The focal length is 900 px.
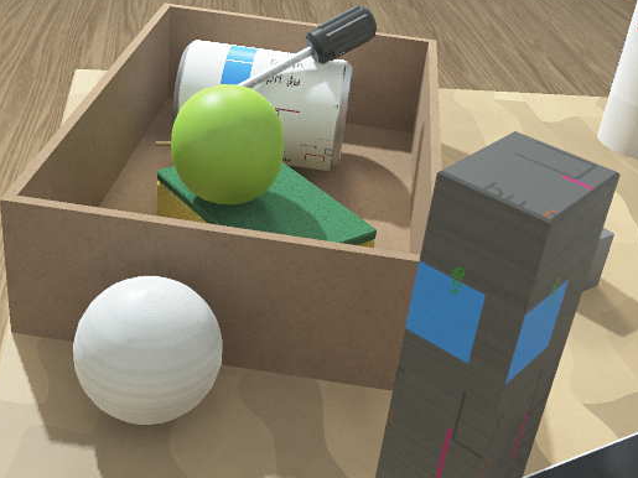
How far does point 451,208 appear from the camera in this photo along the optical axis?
0.24m

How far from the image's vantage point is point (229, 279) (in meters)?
0.41

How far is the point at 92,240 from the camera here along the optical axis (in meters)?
0.41

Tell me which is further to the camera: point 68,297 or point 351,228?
point 351,228

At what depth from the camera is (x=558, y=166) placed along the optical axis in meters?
0.25

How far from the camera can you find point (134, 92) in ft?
1.91

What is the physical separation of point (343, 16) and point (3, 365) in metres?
0.30

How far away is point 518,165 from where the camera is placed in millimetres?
250

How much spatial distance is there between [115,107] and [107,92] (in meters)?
0.02

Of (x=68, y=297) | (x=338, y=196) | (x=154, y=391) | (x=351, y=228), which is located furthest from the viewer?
(x=338, y=196)

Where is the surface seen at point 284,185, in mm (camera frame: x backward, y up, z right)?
(-520, 31, -20)

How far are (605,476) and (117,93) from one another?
0.35 meters

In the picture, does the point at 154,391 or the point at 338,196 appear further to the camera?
the point at 338,196

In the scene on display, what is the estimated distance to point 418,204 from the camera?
524mm

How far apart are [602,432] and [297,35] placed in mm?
361

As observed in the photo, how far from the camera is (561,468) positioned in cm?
39.0

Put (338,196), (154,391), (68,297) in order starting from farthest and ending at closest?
1. (338,196)
2. (68,297)
3. (154,391)

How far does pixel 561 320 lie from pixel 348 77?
1.098 feet

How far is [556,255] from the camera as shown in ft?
0.79

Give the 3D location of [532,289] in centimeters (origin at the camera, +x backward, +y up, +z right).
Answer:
(-23.6, -1.3, 5.6)

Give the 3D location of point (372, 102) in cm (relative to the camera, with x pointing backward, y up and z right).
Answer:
(-67.2, 10.2, 4.0)

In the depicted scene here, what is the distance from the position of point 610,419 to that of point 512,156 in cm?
22.7
